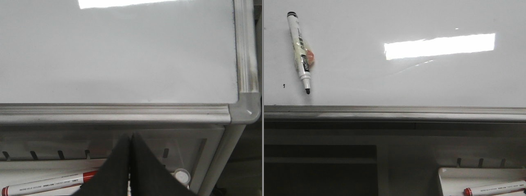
The distance from the fingertips to the small white cap at <181, 176> is 13.4 cm.
